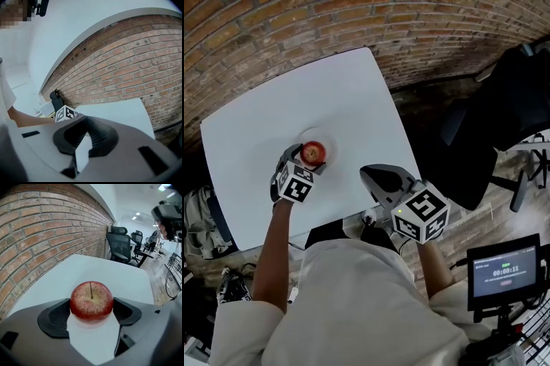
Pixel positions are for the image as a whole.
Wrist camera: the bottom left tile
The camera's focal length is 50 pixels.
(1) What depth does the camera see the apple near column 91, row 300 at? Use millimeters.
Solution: 65 millimeters.
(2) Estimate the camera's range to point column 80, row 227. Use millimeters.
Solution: Roughly 423 millimeters.
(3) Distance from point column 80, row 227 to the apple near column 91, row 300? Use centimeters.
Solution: Around 62.9 centimeters.
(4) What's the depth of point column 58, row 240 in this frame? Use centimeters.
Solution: Maybe 29.9 centimeters.
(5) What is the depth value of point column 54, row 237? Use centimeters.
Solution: 26.6 centimeters from the camera.
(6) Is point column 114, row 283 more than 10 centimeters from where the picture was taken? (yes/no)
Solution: Yes
